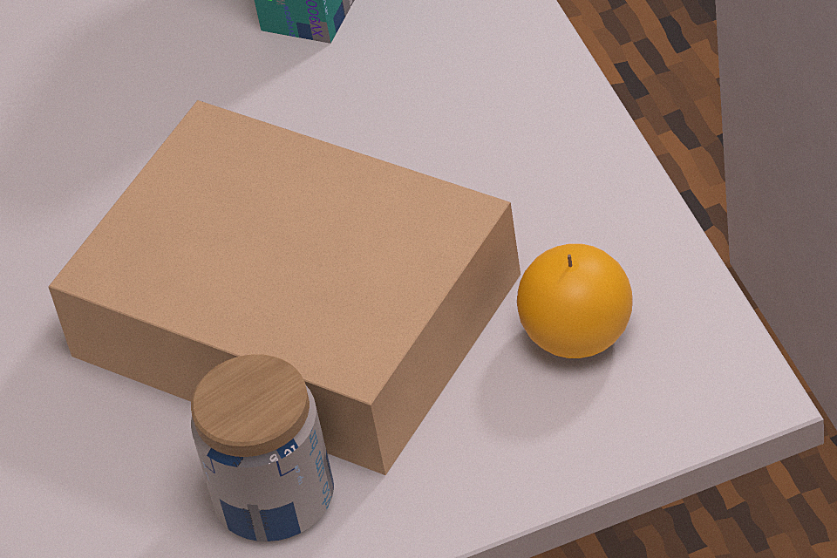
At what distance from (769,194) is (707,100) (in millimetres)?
438

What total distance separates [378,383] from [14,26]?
0.556m

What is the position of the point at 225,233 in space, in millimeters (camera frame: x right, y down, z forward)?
(-134, -32, 1922)

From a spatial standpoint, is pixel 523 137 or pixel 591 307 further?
pixel 523 137

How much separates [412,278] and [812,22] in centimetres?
84.3

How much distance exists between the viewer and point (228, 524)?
1836mm

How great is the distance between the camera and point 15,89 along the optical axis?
2157 millimetres

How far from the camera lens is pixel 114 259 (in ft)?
6.295

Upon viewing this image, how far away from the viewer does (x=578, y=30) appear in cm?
344.6

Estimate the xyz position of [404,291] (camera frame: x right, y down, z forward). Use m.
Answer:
(-0.010, 0.009, 1.867)

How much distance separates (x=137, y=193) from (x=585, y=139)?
1.104 feet

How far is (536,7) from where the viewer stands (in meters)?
2.147

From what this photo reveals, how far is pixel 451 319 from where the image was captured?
1881 millimetres

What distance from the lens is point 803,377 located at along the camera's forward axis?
9.983ft

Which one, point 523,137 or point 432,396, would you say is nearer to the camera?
point 432,396

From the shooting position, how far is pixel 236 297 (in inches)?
74.08

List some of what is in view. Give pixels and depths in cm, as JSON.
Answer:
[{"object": "box", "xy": [291, 275], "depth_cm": 188.9}]

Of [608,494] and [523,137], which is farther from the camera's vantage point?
[523,137]
